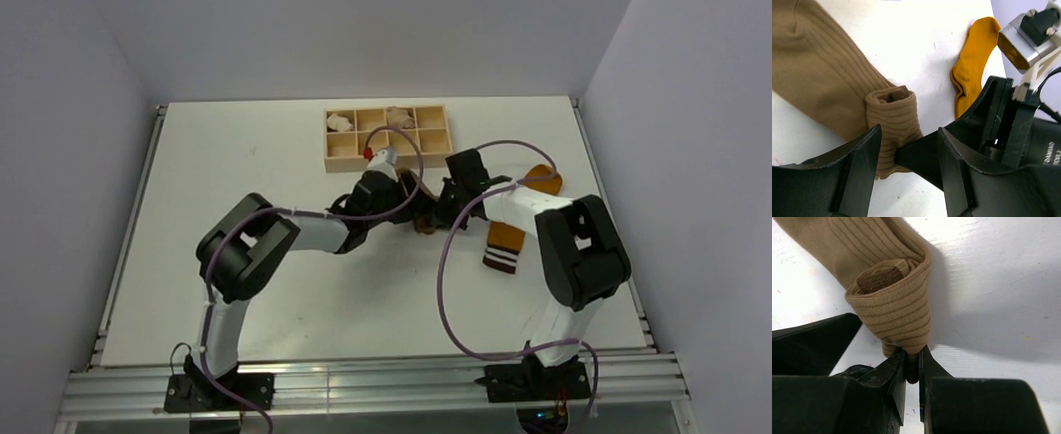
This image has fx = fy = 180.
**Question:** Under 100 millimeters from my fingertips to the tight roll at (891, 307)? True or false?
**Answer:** true

